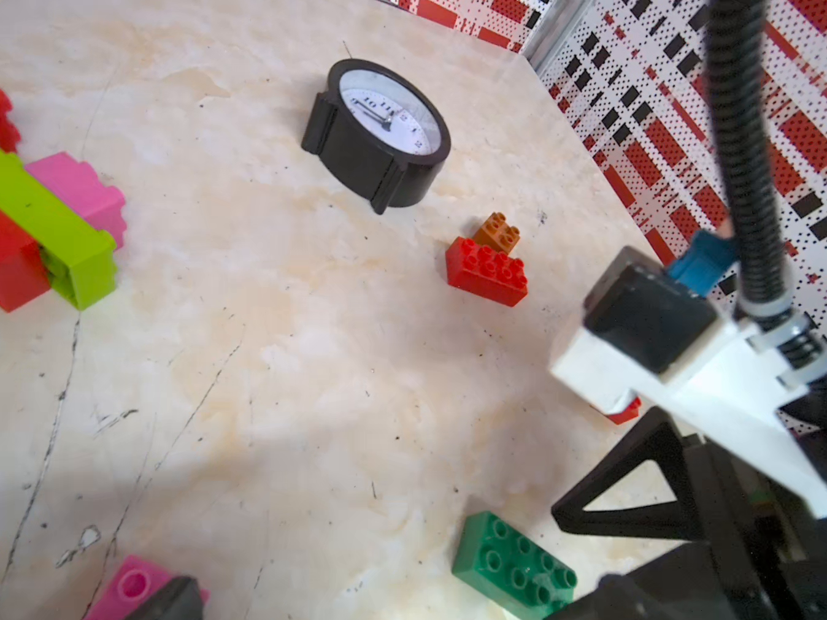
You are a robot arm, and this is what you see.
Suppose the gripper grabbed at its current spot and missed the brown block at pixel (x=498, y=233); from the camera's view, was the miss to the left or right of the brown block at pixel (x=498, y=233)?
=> left
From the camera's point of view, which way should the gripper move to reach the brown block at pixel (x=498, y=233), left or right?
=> right
